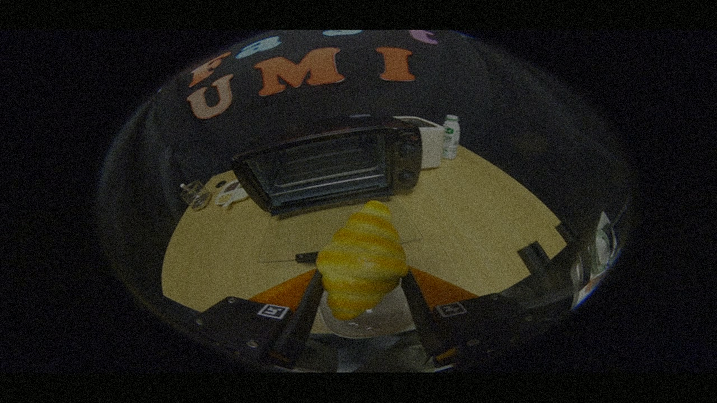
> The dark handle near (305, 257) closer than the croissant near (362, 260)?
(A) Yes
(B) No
B
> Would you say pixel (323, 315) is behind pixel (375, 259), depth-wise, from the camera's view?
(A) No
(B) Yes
B
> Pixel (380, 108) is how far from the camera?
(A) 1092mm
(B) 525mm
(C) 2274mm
B
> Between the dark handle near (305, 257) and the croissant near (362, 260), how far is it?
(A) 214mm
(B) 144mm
B
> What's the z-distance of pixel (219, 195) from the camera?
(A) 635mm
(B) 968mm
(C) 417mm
C
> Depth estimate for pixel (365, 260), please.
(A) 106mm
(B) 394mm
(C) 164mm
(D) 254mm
A
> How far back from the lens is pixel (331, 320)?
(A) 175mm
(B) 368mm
A
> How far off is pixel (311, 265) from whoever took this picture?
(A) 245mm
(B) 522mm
A
